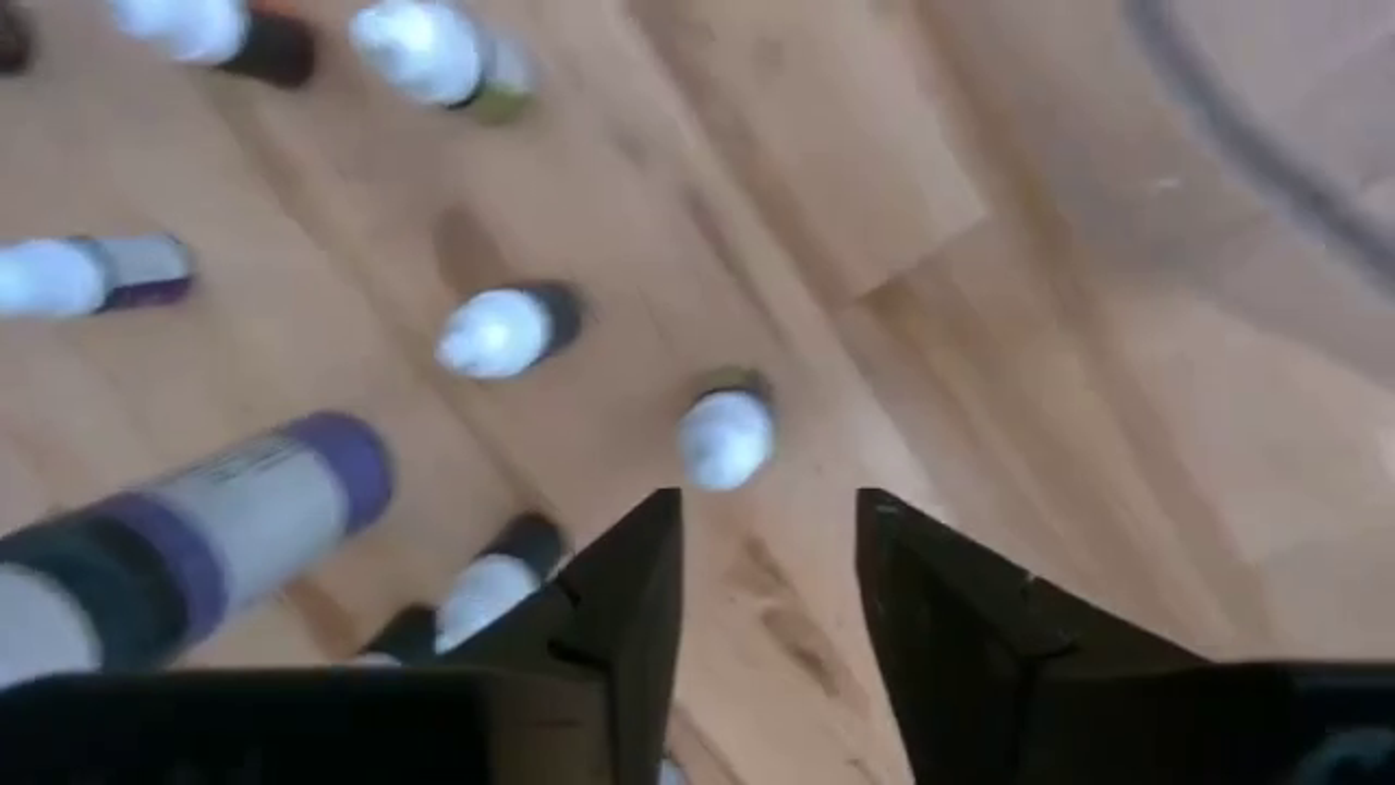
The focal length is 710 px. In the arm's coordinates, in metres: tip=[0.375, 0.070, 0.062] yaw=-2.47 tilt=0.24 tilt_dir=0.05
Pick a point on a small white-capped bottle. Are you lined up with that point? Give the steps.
Small white-capped bottle: pixel (70, 275)
Going straight down, the gripper lands at: (807, 410)
Gap right in the picture ~ -0.160 m
Gap up in the picture ~ 0.034 m
Picture right, in the arm's axes = (cos(yaw), sin(yaw)) = (cos(-2.47), sin(-2.47)) = (-0.783, -0.622)
Picture up, in the arm's axes = (-sin(yaw), cos(yaw)) = (0.622, -0.783)
Move = gap right * picture right + gap up * picture up = -0.160 * (-0.783, -0.622) + 0.034 * (0.622, -0.783) = (0.146, 0.073) m
New position = tip + move = (0.375, 0.070) + (0.146, 0.073) = (0.521, 0.143) m
Distance to move = sqrt(0.146**2 + 0.073**2) = 0.163 m
Lined up (within 0.02 m)? 0.163 >= 0.02, so no
